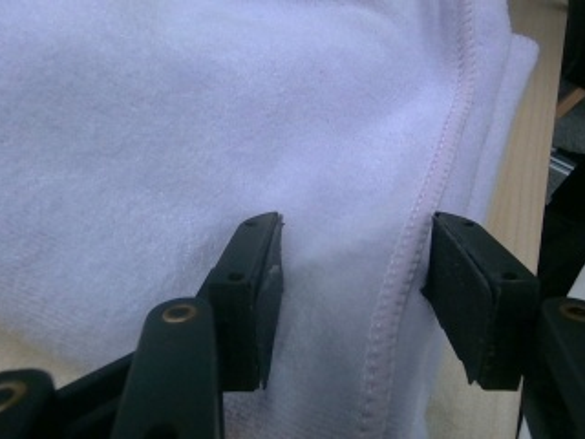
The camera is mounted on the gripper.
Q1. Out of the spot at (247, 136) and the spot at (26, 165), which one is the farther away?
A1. spot at (247, 136)

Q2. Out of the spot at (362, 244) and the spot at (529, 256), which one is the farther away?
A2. spot at (529, 256)

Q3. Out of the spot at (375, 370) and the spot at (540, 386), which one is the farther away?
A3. spot at (375, 370)

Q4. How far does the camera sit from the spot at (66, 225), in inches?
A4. 4.3

